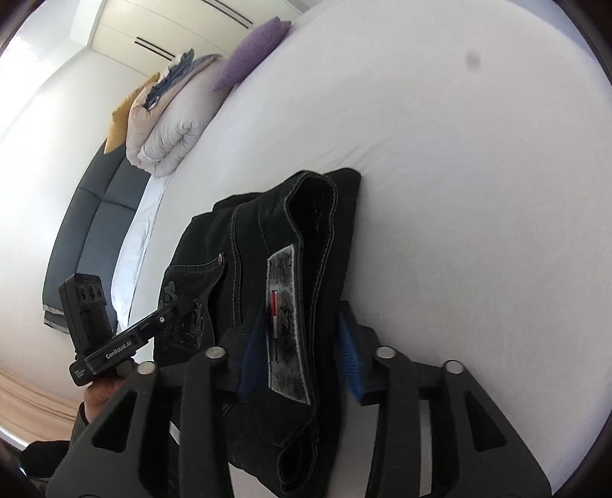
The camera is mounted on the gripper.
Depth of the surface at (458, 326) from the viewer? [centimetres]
9.1 cm.
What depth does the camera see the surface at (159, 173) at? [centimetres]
127.9 cm.
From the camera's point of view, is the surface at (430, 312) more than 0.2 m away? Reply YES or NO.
NO.
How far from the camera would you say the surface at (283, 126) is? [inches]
12.0 in.
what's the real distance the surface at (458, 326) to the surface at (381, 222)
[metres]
0.078 m.
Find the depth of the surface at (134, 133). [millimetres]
919 mm.
